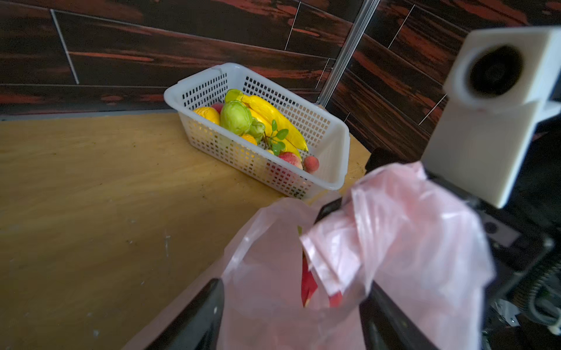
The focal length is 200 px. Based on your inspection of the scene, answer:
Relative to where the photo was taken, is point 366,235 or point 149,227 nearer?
point 366,235

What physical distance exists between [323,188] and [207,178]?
8.81 inches

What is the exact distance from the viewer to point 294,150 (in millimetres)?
469

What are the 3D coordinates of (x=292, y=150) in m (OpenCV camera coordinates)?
(0.008, -0.062, 0.468)

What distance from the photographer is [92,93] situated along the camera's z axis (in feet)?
1.249

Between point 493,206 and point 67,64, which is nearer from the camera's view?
point 493,206

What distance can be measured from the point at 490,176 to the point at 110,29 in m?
0.526

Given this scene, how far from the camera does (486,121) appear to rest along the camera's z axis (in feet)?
0.348

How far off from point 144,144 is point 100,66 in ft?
0.483

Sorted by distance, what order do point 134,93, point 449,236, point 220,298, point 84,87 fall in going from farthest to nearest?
point 134,93 > point 84,87 > point 220,298 > point 449,236

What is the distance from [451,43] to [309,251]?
71.1 centimetres

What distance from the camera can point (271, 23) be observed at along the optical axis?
49.0cm

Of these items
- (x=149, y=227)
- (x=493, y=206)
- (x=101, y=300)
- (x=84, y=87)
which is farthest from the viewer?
(x=84, y=87)

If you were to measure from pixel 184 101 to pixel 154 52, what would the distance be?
0.120 metres

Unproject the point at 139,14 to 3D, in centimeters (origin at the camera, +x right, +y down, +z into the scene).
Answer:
(-25.9, -26.4, 33.9)

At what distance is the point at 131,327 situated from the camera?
222 millimetres

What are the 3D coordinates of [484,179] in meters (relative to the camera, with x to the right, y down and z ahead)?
(0.114, 0.001, 0.115)

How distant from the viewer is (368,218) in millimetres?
74

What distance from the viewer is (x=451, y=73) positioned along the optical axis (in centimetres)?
10.5

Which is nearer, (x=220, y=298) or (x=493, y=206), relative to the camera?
(x=220, y=298)

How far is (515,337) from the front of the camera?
33.3 centimetres

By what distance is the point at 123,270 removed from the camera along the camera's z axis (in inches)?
9.85

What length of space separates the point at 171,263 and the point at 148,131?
26.6cm
